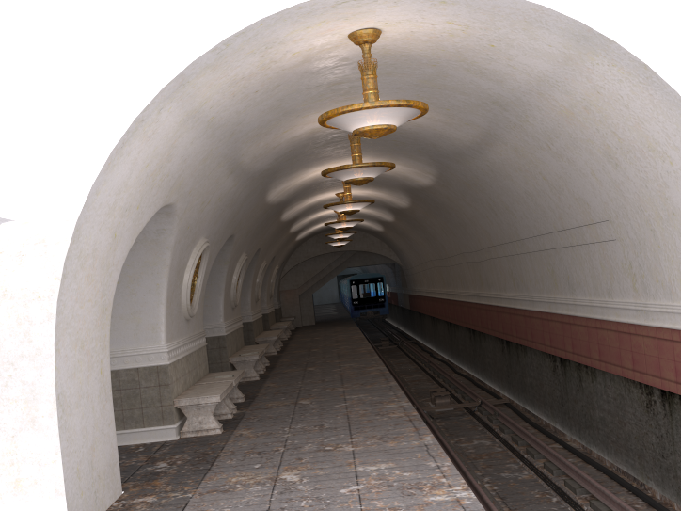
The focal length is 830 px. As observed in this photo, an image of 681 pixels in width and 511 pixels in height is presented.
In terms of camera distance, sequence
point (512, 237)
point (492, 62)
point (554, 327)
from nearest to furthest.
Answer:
point (492, 62) < point (554, 327) < point (512, 237)

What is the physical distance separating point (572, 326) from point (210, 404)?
17.3 feet

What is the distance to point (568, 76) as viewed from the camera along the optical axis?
7611mm

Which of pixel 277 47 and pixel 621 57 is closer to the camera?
pixel 621 57

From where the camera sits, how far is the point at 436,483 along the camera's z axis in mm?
7063

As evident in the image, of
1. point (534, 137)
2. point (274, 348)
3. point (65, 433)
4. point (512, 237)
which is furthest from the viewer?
point (274, 348)

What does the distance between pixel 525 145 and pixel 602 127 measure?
2220 millimetres

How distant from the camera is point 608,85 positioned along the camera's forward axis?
23.8 feet

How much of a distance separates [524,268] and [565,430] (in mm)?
2812

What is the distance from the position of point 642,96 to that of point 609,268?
11.7ft

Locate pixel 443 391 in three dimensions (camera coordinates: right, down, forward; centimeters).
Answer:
(229, 303, 1844)

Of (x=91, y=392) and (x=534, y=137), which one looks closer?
(x=91, y=392)

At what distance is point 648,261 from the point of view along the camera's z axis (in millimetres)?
8814

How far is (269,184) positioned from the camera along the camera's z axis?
14514 mm

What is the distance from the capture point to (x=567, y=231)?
11224mm

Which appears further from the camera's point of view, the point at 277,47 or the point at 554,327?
the point at 554,327

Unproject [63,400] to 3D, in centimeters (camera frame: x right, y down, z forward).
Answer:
(-217, 113, 647)

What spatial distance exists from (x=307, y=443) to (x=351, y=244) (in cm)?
2605

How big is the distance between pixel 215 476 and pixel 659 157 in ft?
16.9

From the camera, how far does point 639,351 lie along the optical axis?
948 centimetres

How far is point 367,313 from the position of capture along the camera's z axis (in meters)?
46.6

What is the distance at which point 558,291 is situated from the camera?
12524mm

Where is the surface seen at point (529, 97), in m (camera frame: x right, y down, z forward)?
(1.94, -1.63, 8.69)
